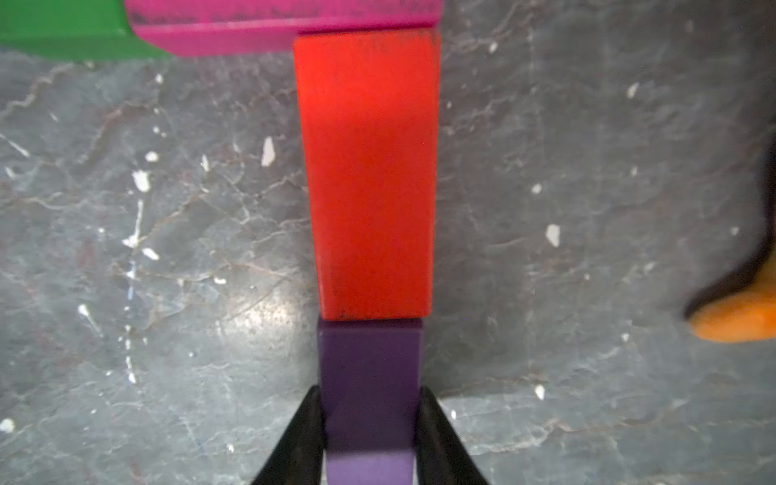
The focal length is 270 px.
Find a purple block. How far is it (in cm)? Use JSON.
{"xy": [367, 351], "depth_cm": 7.4}
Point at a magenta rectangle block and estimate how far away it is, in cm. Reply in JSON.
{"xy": [190, 27], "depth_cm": 5.3}
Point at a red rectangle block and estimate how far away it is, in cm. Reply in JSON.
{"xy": [373, 245], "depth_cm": 6.6}
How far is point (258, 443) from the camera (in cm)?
10.7
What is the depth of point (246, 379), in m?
0.10
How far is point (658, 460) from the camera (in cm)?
11.2
